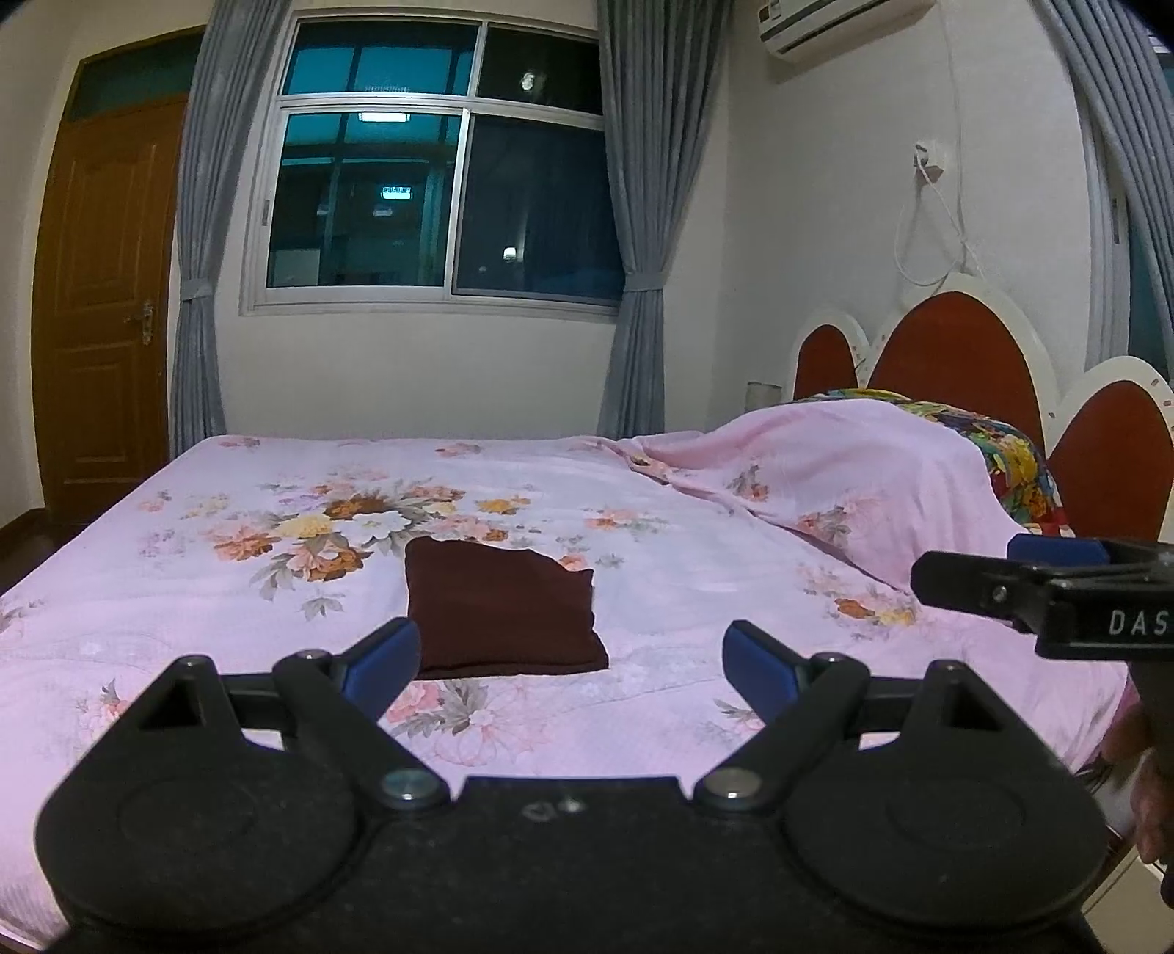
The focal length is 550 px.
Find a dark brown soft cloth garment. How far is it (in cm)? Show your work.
Location: (491, 610)
Opposite edges: (408, 608), (591, 602)
Apparent size = sqrt((591 - 408)^2 + (608 - 602)^2) = 183 px
Real size: about 21.6 cm
Distance from the camera = focal length * real size / apparent size = 550 * 21.6 / 183 = 64.9 cm
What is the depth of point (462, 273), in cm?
207.9
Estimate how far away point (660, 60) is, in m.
1.85
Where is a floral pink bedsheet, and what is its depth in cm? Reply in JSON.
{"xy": [254, 551], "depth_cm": 70.4}
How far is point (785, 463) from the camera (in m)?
1.03
